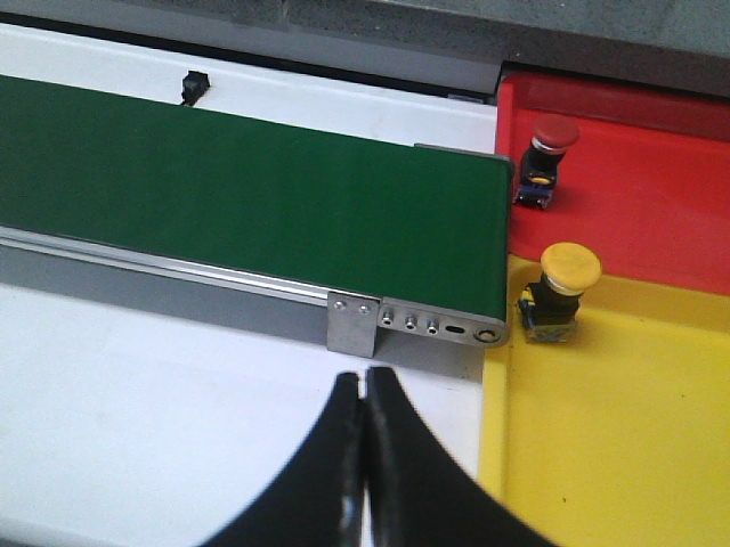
Input: depth check: the yellow button at 569,270 beyond the red tray at 650,205? (yes/no)
Output: No.
Input: From where the camera sits, does the red button at 553,137 lie nearer than the yellow tray at 616,446? (yes/no)
Output: No.
Input: quick check: the spot at pixel 260,115 or the spot at pixel 643,369 closer to cam?
Output: The spot at pixel 643,369.
Input: Depth reading at the spot at pixel 173,98?
Output: Around 575 mm.
Input: Do you think the spot at pixel 470,72 or the spot at pixel 321,278 is closer to the camera?
Output: The spot at pixel 321,278.
